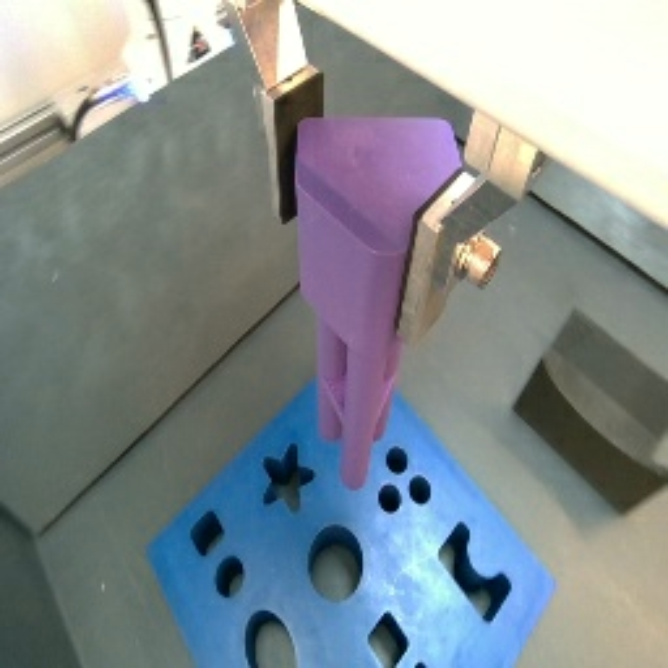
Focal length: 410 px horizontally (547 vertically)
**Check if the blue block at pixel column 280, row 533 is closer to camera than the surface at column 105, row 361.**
yes

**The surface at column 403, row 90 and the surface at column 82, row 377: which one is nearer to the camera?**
the surface at column 82, row 377

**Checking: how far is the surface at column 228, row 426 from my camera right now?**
0.425m

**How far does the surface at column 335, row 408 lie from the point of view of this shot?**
0.233m

